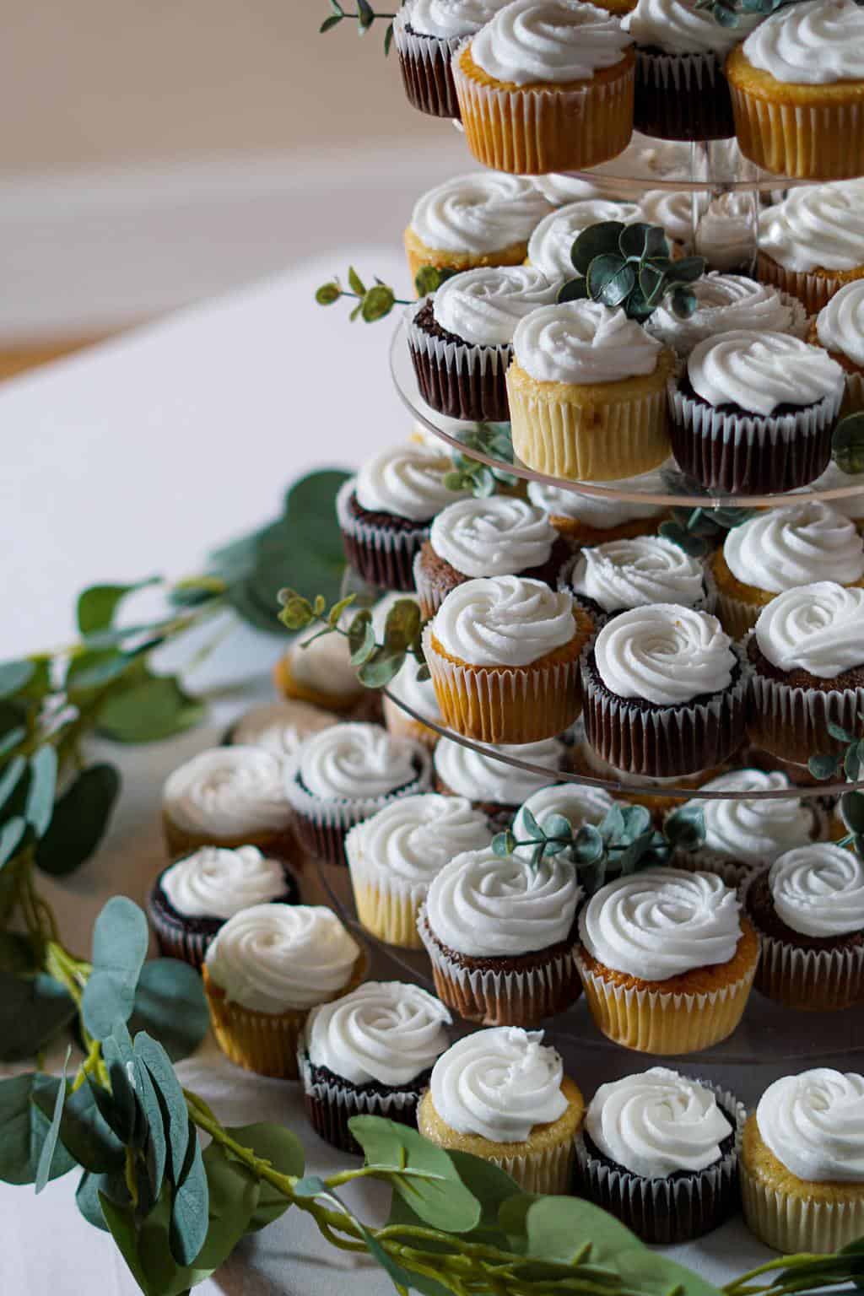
Can I get the width of the chocolate cupcake near <369, 1056>? Answer in a sentence. A grasp on the chocolate cupcake near <369, 1056> requires a jaw opening of about 7.3 centimetres.
Report the depth value at the cupcake liner near <546, 120>. Answer in a sentence. Judging by eye, the cupcake liner near <546, 120> is 96.5 centimetres from the camera.
I'm curious how wide the cupcake near <666, 960> is. Answer in a sentence. Measured across, the cupcake near <666, 960> comes to 7.3 centimetres.
Tell me the actual length of the white frosting swirl near <661, 923>. Answer in a sentence. End to end, the white frosting swirl near <661, 923> spans about 6.4 centimetres.
How much jaw opening does the brown pleated cupcake liner near <667, 1195> require? Answer in a sentence. The physical width of the brown pleated cupcake liner near <667, 1195> comes out to 6.5 centimetres.
Camera-to-chocolate cupcake near <369, 1056> range? Answer in a sentence. In this image, the depth of the chocolate cupcake near <369, 1056> is roughly 104.8 centimetres.
how long is the thing, the cupcake liner near <546, 120>
Answer in a sentence. The longest visible dimension of the cupcake liner near <546, 120> is 6.5 centimetres.
What's the spatial distance between the cupcake liner near <546, 120> and the eucalyptus sprig near <631, 270>? Answer in a sentence. The 3D distance between the cupcake liner near <546, 120> and the eucalyptus sprig near <631, 270> comes to 6.7 centimetres.
